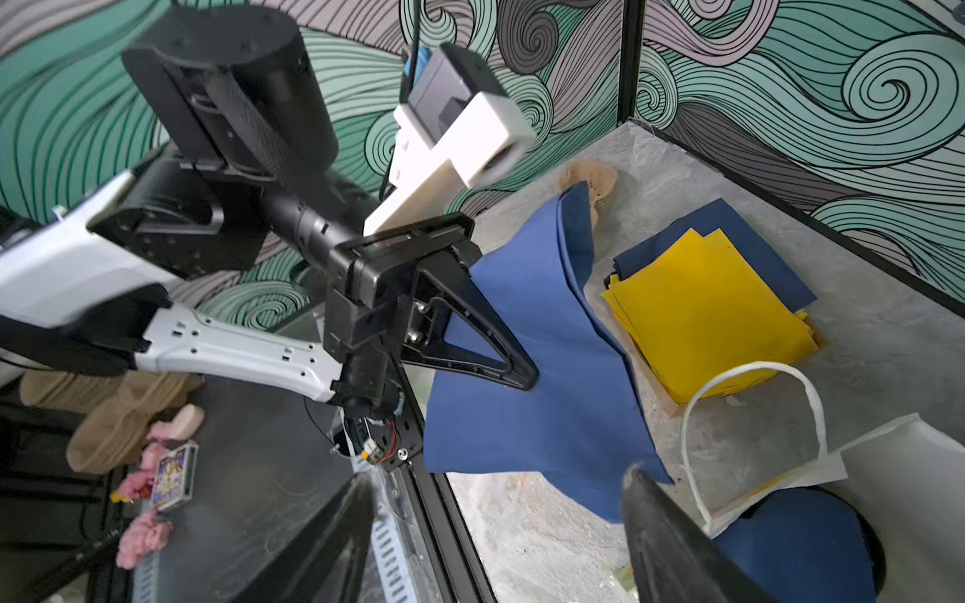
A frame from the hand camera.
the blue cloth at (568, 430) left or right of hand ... right
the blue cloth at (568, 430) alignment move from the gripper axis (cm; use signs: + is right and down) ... (3.8, 4.6)
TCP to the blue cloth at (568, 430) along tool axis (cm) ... 6.3
